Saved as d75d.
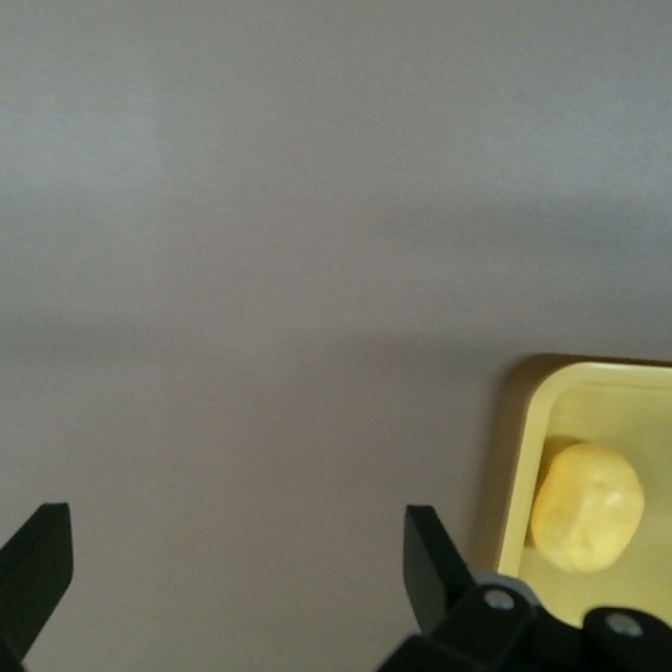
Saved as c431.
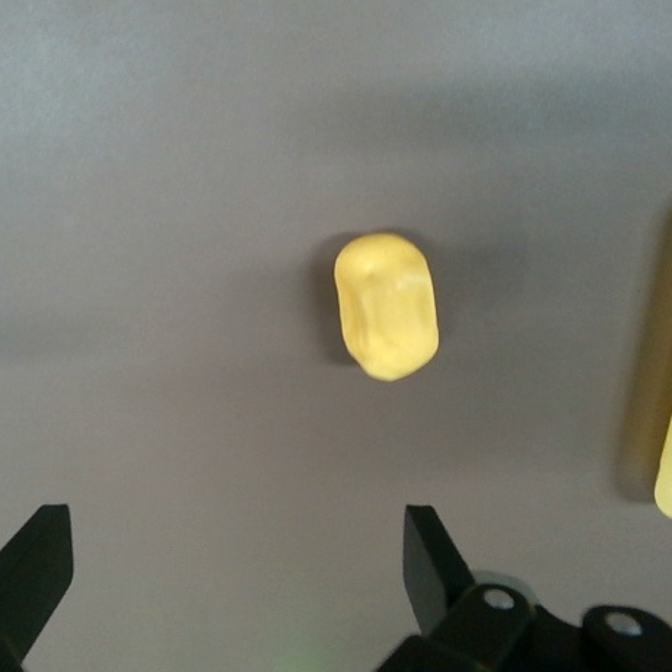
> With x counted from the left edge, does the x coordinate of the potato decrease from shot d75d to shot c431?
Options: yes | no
yes
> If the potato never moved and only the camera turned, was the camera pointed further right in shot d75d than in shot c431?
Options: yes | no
no
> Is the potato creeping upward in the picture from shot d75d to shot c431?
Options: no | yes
yes
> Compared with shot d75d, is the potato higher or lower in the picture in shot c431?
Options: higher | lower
higher
